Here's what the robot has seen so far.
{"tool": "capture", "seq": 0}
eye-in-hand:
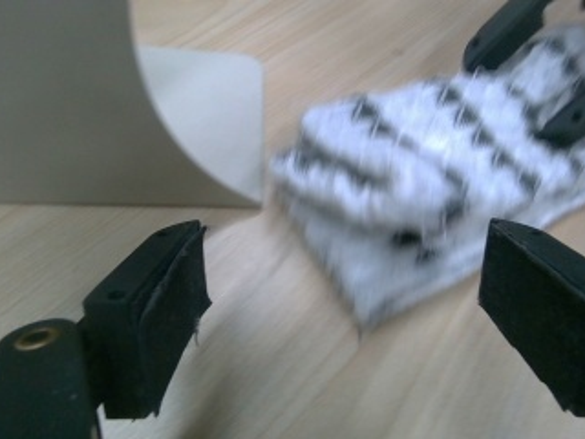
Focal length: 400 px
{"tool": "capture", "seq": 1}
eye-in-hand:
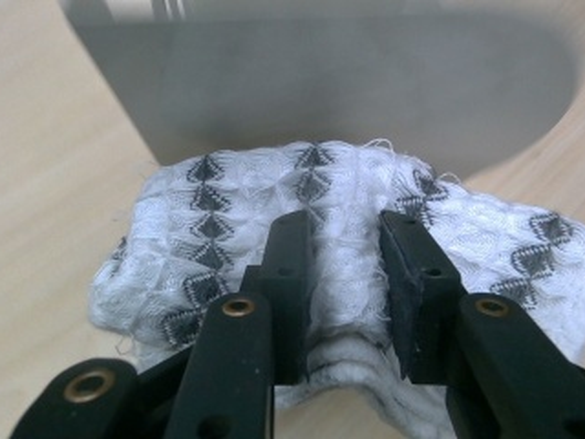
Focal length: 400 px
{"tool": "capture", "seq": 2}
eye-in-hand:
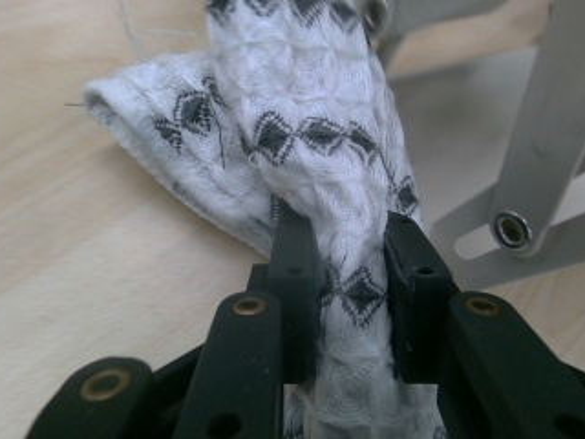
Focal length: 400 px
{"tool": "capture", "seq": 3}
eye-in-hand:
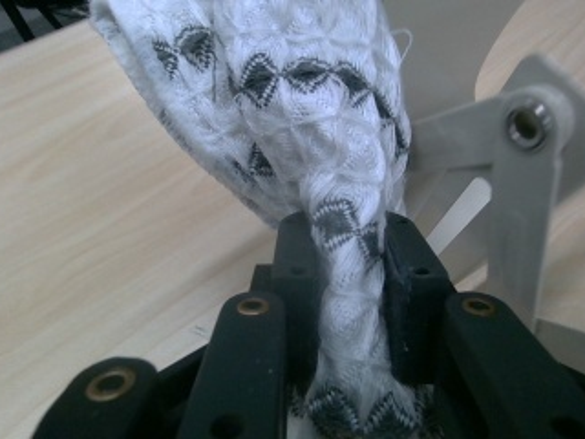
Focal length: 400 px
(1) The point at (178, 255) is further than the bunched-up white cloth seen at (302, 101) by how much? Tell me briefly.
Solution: 13.2cm, approximately.
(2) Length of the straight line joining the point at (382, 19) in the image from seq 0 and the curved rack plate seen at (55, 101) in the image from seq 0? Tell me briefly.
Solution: Close to 17.8cm.
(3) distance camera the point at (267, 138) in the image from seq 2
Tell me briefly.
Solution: That's 8.6cm.
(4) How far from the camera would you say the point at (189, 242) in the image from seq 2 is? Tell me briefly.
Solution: Around 12.0cm.
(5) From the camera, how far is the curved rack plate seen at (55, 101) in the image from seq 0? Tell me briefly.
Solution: Maybe 9.9cm.
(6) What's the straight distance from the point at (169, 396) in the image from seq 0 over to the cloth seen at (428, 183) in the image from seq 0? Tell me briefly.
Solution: About 9.6cm apart.
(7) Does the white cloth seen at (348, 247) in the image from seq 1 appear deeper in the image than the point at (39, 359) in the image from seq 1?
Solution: No
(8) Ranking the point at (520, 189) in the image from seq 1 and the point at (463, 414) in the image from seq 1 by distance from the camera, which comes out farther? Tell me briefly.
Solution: The point at (520, 189) in the image from seq 1, it's more distant.
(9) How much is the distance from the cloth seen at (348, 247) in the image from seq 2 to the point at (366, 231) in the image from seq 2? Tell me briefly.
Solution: Roughly 0.6cm in a straight line.
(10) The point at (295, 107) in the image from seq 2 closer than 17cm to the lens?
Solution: Yes
